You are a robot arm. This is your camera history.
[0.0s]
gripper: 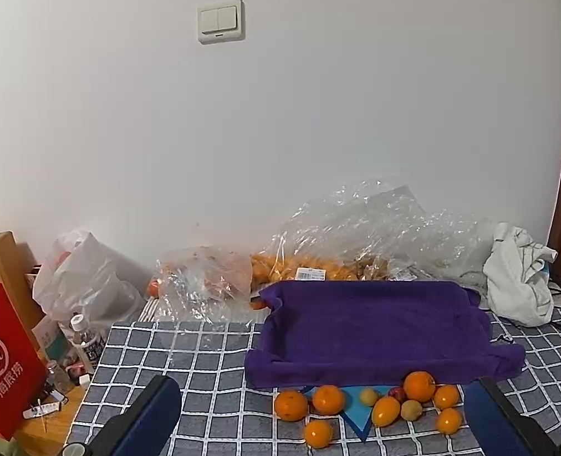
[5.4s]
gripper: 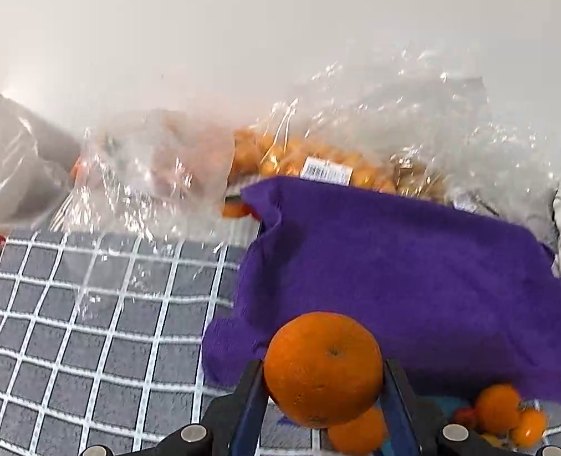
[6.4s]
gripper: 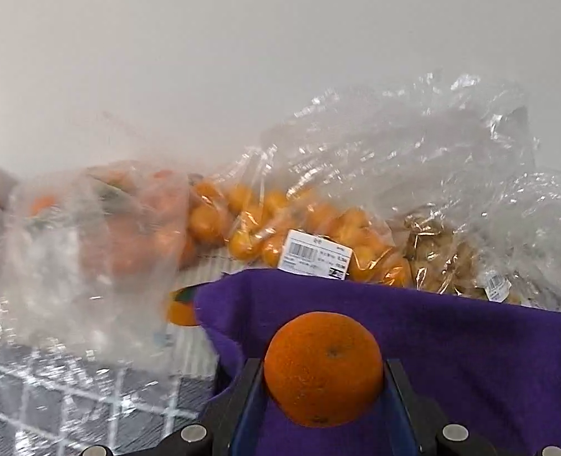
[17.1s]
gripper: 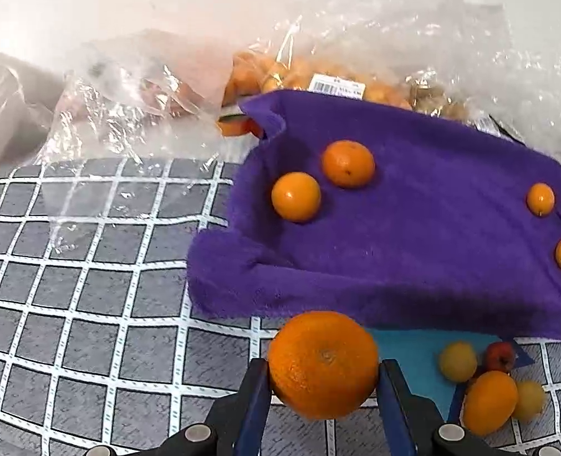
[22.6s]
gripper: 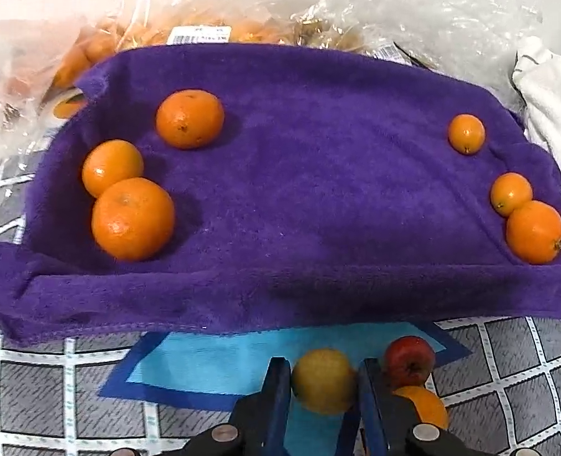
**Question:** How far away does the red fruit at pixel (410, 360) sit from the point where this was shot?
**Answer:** Approximately 5.0 inches.

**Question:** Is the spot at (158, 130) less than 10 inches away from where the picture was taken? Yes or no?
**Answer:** Yes

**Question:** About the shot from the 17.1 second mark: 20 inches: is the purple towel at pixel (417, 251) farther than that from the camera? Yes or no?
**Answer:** No

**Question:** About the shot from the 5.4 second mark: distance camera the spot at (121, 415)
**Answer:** Looks like 7.7 inches.

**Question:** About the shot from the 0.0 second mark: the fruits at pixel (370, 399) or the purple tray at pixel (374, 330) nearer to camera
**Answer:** It looks like the fruits is nearer.

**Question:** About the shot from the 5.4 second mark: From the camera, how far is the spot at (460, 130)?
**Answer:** Depth: 15.9 inches.

